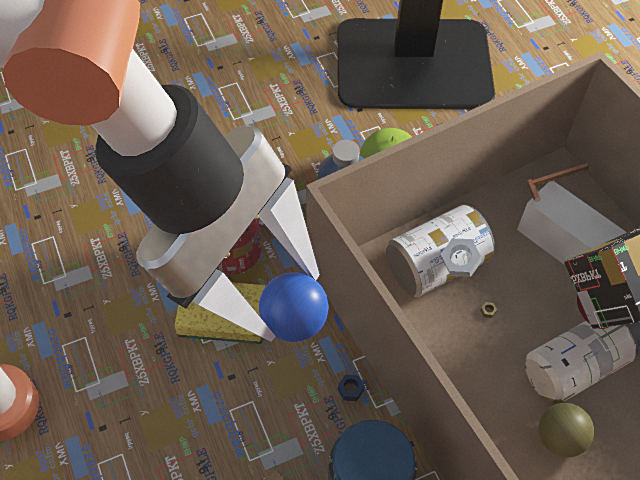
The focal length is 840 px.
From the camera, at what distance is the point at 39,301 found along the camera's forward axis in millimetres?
998

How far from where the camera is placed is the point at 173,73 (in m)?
1.192

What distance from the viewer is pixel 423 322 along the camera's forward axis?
3.232ft

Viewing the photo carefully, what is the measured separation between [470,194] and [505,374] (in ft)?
0.820

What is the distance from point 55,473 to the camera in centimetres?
89.0

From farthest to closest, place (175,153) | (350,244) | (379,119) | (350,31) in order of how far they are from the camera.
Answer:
1. (350,31)
2. (379,119)
3. (350,244)
4. (175,153)

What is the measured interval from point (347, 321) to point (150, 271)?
1.490 ft

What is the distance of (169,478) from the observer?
88.8cm

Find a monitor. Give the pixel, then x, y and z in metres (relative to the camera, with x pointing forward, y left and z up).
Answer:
[414,60], at (1.196, -0.135, 0.257)

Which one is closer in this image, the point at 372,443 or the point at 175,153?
the point at 175,153

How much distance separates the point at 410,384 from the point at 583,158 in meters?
0.434

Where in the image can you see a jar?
(580, 359)

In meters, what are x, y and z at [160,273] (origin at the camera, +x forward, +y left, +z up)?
(0.543, 0.104, -0.022)

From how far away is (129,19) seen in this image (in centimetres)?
45.1

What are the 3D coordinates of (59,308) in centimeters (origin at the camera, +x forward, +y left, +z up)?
(99.3, 31.0, -8.1)

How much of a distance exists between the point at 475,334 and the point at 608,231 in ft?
0.650

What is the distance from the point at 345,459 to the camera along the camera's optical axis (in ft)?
2.548

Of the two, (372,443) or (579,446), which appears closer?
(372,443)

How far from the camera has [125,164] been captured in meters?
0.491
